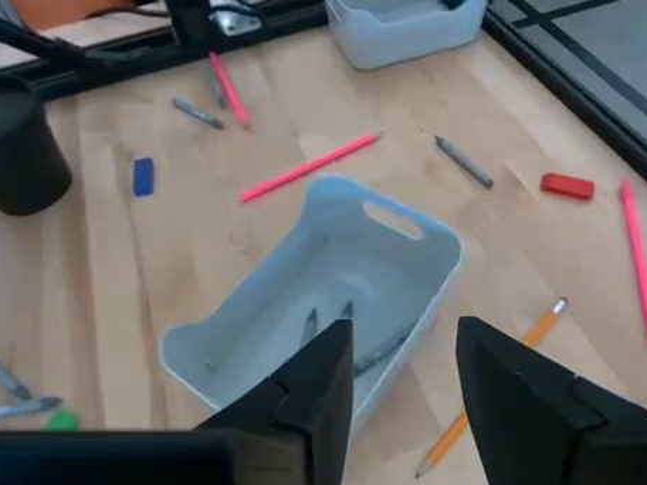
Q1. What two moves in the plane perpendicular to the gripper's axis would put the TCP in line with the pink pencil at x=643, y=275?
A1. Right by 0.233m; down by 0.097m

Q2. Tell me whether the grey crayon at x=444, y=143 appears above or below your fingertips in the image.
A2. Above

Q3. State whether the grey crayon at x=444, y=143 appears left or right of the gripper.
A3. Right

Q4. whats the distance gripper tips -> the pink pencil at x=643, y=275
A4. 0.366m

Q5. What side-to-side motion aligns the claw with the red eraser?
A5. Right by 0.191m

